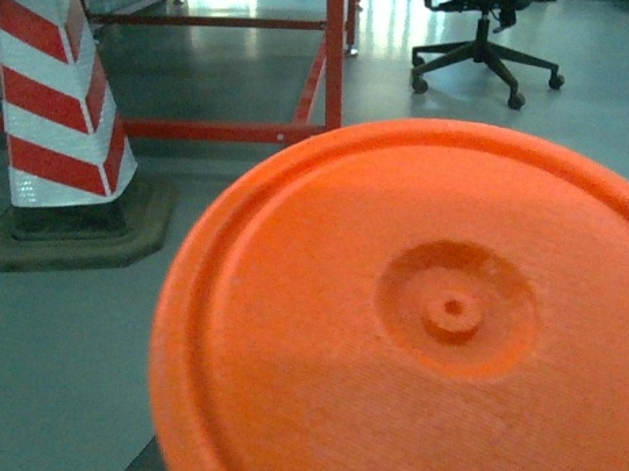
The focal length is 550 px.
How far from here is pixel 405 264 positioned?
0.266ft

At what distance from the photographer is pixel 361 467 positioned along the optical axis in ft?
0.22

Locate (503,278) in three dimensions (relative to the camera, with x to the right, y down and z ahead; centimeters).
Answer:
(2.7, 0.6, 7.9)

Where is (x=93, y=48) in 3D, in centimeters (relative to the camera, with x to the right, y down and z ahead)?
(-44.7, -38.0, 111.7)

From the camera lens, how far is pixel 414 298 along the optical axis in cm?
7.9

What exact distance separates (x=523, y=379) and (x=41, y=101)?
1145mm

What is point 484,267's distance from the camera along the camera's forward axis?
0.08 meters

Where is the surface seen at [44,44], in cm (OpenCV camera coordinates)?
(-49.0, -34.8, 100.6)

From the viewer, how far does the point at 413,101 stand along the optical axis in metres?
2.00

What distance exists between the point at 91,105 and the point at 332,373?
1.14 m

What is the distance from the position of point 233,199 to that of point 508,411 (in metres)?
0.05

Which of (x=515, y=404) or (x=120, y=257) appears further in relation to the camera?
(x=120, y=257)

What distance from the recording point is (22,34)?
997 mm

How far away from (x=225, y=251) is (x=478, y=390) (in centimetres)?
4.0

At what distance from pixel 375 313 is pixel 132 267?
1.11m

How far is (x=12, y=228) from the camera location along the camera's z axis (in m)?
1.18

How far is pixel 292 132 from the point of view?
1.38 meters

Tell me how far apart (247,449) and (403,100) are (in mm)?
2049

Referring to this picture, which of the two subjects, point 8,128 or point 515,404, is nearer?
point 515,404

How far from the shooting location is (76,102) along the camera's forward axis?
1.05m
